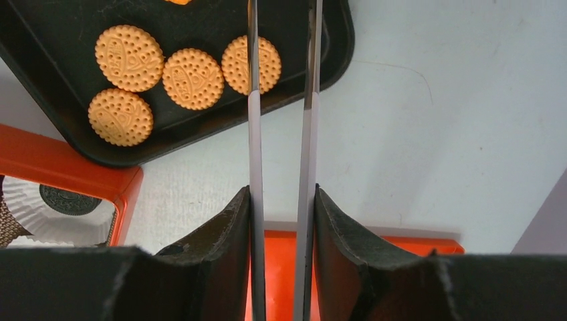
Q1. Distance of the fish cookie at 128,53 from the lens, in cm?
A1. 21.4

Q2. How much left-right adjustment before the fingers are lined up with the black tray at 52,29, in cm? Count right as positive.
A2. -16.9

Q3. Tell me the sideways offset of the fish cookie at 128,53 relative to the end effector. Measure in cm. Positive means right.
A3. -11.6

Q4. How far is it, along the gripper's heading, from the fingertips to the black tray at 52,29, in cm?
A4. 12.5

